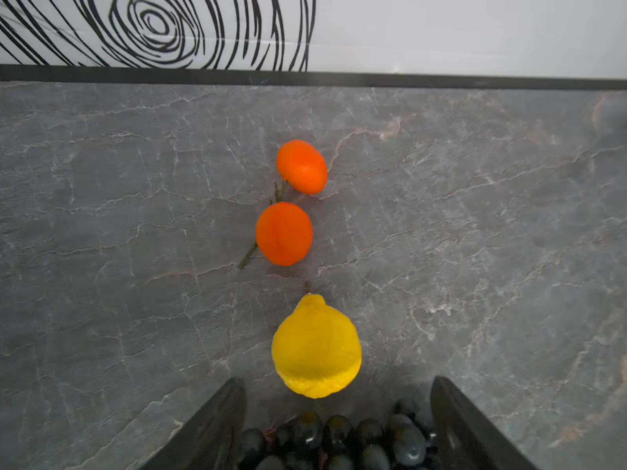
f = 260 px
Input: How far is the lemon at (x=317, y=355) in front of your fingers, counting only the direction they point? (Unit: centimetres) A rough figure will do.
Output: Ignoring sideways offset, the lemon at (x=317, y=355) is ahead of the fingertips along the gripper's axis by 4 cm.
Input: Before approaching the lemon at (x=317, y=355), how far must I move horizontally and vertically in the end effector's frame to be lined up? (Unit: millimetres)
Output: Aligning the claw with the lemon at (x=317, y=355) in the gripper's own frame takes 13 mm to the left and 33 mm down.
